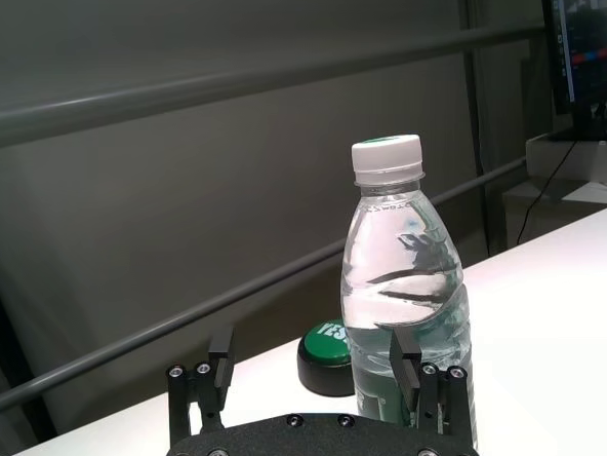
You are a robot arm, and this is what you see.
the spot at x=240, y=387 depth (from camera):
0.399 m
lens-to-spot at x=200, y=92 distance:
0.595 m
the spot at x=293, y=150 depth estimate:
0.951 m
the spot at x=519, y=198 camera range:
1.018 m
estimated depth of the spot at x=217, y=383:
0.141 m
